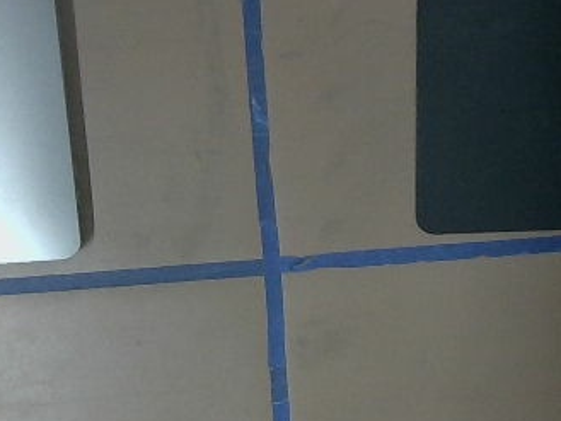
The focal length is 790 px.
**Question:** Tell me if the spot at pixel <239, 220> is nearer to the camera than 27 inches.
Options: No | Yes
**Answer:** Yes

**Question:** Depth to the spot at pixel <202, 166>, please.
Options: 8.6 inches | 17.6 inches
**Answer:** 17.6 inches

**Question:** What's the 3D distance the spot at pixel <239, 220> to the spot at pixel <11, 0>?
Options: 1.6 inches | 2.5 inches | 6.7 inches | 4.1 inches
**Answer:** 6.7 inches

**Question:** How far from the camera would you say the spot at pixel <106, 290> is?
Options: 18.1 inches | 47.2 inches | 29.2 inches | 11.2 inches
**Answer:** 18.1 inches

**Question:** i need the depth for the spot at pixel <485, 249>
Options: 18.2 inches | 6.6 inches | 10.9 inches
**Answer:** 18.2 inches

